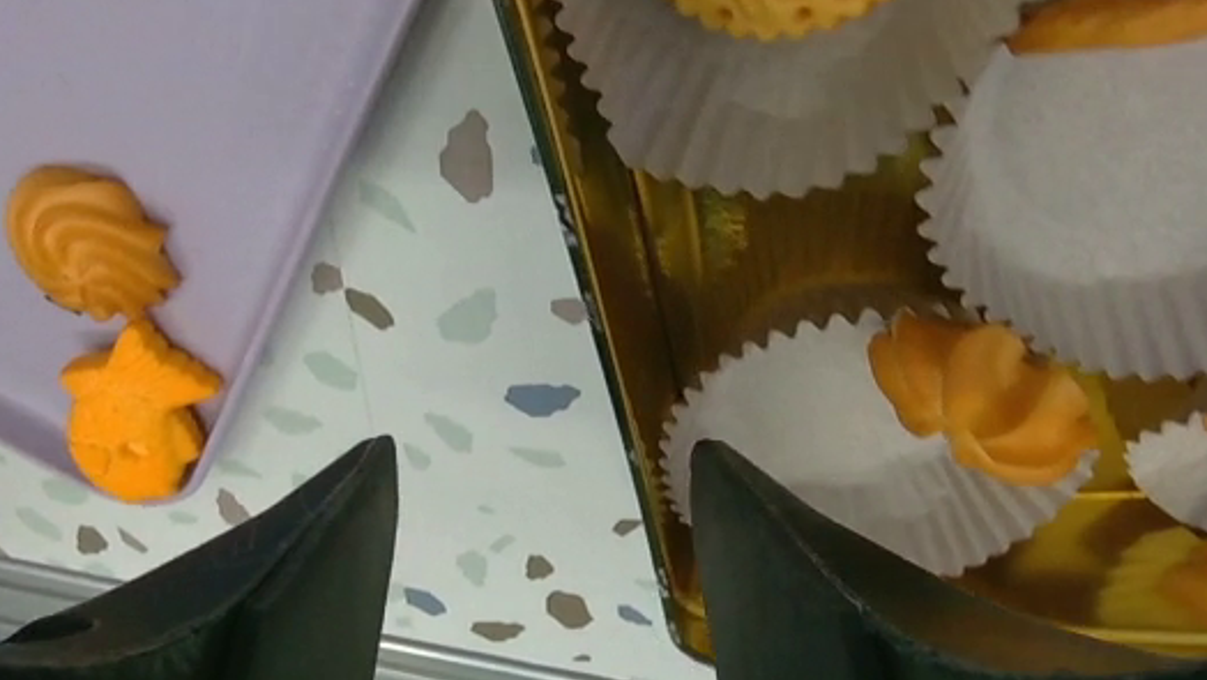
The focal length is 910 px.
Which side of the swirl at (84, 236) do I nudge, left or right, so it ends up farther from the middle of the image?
right

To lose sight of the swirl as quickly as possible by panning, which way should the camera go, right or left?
right

